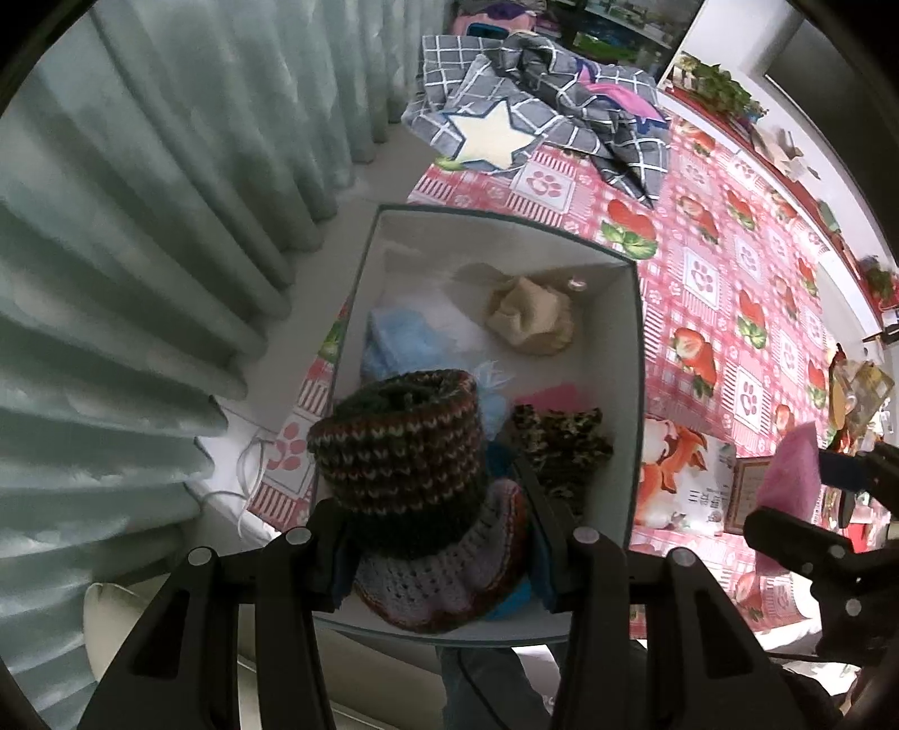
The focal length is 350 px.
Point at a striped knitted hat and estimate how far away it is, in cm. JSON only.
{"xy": [398, 452], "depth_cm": 7.0}
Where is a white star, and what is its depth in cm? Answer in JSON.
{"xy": [491, 140], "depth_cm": 33.9}
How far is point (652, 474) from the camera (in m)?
0.228
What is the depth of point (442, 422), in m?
0.073
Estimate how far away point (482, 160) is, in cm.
34.8
